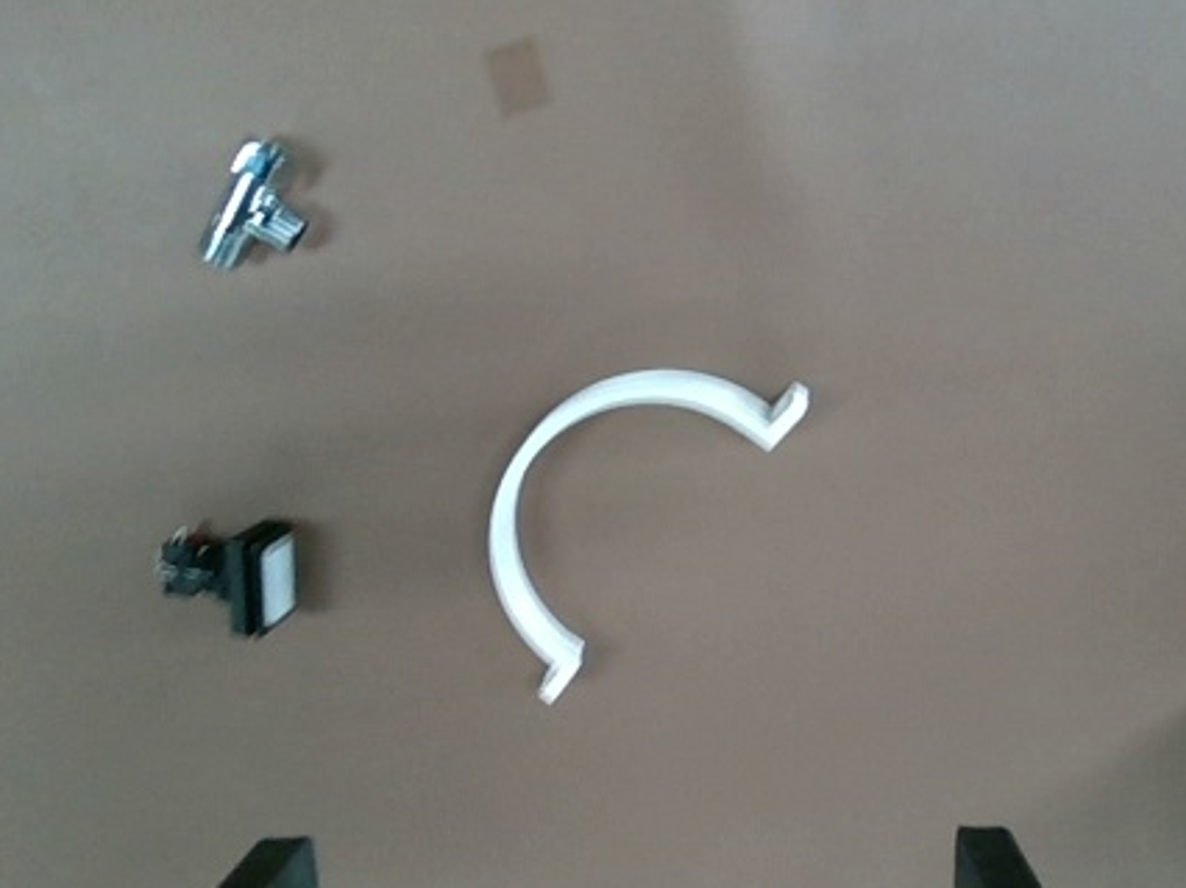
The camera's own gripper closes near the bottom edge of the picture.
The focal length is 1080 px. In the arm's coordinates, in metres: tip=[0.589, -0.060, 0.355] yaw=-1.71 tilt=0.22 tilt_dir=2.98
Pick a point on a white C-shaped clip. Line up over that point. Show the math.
White C-shaped clip: at (705, 393)
Going straight down, the gripper lands at: (691, 345)
Gap right in the image ~ 0.007 m
Gap up in the image ~ -0.021 m
Image right, in the arm's axes = (cos(yaw), sin(yaw)) = (cos(-1.71), sin(-1.71)) = (-0.139, -0.990)
Image up, in the arm's axes = (-sin(yaw), cos(yaw)) = (0.990, -0.139)
Move = gap right * image right + gap up * image up = 0.007 * (-0.139, -0.990) + (-0.021) * (0.990, -0.139) = (-0.022, -0.004) m
Goal = tip + move = (0.589, -0.060) + (-0.022, -0.004) = (0.567, -0.064) m
Length of the move = sqrt((-0.022)**2 + (-0.004)**2) = 0.022 m
Lined up before moving (within 0.02 m)? 0.022 >= 0.02, so no
